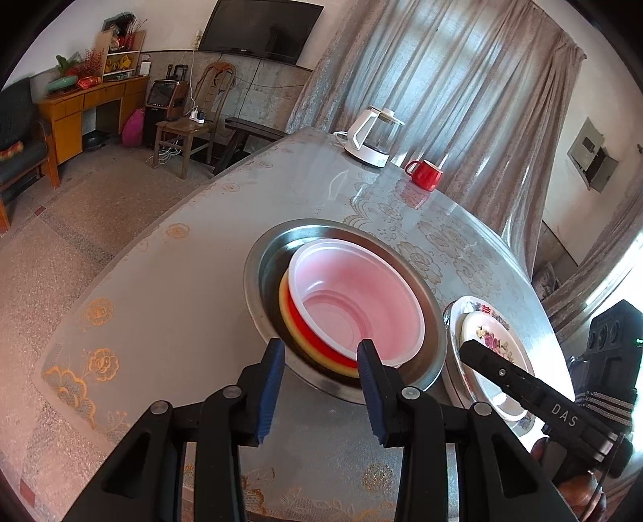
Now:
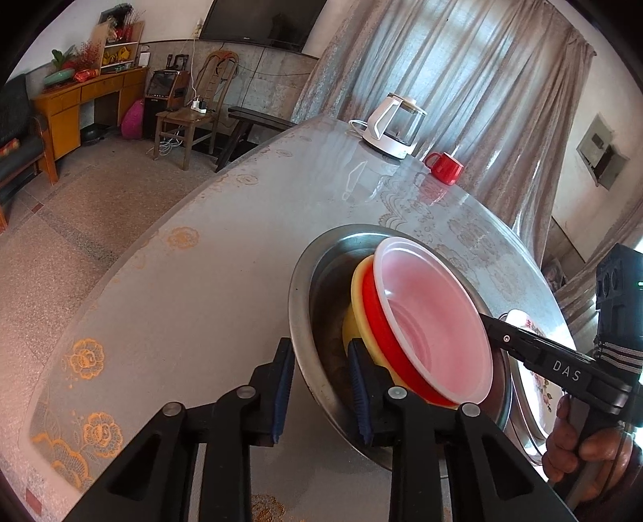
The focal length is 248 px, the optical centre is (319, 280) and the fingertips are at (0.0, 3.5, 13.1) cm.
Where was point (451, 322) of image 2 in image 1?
[390, 307]
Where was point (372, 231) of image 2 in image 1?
[315, 224]
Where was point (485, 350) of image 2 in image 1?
[419, 326]
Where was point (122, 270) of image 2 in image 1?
[128, 254]
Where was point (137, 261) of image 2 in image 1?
[141, 246]
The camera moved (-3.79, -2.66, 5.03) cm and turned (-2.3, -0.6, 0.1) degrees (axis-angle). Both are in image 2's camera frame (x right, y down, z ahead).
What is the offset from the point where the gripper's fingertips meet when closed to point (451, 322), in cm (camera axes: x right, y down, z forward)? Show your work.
Match in image 1: (390, 307)
Lens distortion: too large to triangulate
Depth ≈ 17.1 cm
Right of the camera ≈ 10.2 cm
Down from the camera ≈ 3.3 cm
Offset = (right, down, depth) - fingertips = (10.2, 3.3, 17.1) - (0.0, 3.5, 13.1) = (10.2, -0.2, 4.0) cm
Between the fingers? no
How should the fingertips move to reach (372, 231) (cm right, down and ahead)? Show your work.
Match in image 1: (315, 224)
Lens distortion: small
With the camera's turn undone = (315, 224) rotated by (2.3, 0.6, -0.1) degrees = (317, 213)
Parallax in x = 317 - 372 = -55 px
Pixels from centre = 317 - 319 = -2 px
Depth = (focal length · move right - pixels from centre · move ahead) / parallax = (248 · (-3.79) - (-2) · 5.03) / (-55) = (-939.92 - (-10.06)) / (-55) = -929.86 / (-55) = 16.9 cm
Right of the camera = (x - centre x) · depth / focal length = (372 - 319) · 16.9 / 248 = 3.6 cm
Down from the camera = (y - centre y) · depth / focal length = (231 - 280) · 16.9 / 248 = -3.3 cm
Offset = (right, down, depth) - fingertips = (3.6, -3.3, 16.9) - (0.0, 3.5, 13.1) = (3.6, -6.8, 3.8) cm
Between the fingers? no
